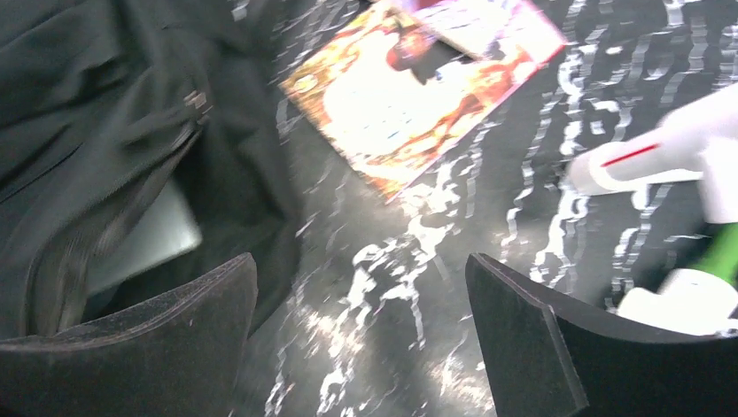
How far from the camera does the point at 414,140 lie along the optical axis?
0.311 m

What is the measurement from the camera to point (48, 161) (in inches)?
11.76

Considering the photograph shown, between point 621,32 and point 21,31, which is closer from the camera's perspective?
point 21,31

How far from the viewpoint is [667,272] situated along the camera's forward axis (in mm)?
302

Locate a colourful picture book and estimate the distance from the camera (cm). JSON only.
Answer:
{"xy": [416, 93], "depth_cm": 31.2}

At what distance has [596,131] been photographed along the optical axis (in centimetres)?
31.3

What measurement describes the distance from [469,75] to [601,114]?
113mm

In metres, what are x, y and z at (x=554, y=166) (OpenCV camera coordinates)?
(0.151, -0.035, 0.312)

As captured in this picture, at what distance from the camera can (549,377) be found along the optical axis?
0.083 metres

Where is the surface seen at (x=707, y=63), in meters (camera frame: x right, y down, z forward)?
(0.279, -0.120, 0.316)

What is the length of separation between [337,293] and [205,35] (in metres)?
0.207

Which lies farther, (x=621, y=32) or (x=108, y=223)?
(x=621, y=32)

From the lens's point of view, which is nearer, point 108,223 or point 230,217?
point 108,223

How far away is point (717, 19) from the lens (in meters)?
0.319

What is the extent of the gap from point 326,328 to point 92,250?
6.65 inches

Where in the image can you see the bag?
[97, 128]

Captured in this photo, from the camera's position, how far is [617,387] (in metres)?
0.061

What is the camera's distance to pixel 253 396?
0.302 m

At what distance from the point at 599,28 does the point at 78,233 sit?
0.405m
